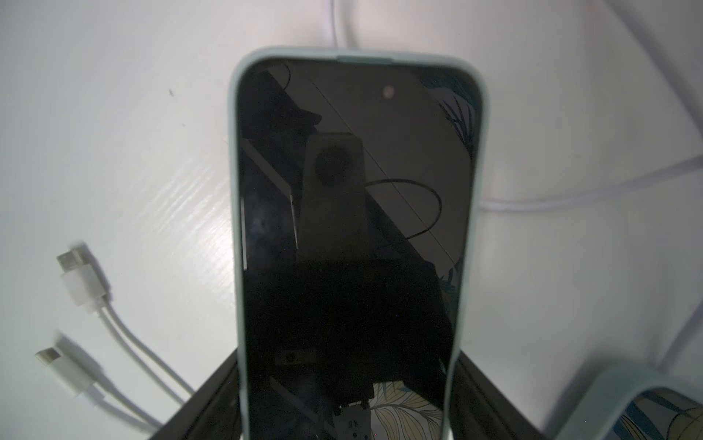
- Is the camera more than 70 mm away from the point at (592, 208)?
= Yes.
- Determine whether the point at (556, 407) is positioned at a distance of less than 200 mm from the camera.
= Yes.
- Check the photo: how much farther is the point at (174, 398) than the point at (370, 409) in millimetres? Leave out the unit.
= 28
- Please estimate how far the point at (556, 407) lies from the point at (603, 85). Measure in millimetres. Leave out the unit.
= 123
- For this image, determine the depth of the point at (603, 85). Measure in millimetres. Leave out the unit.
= 90
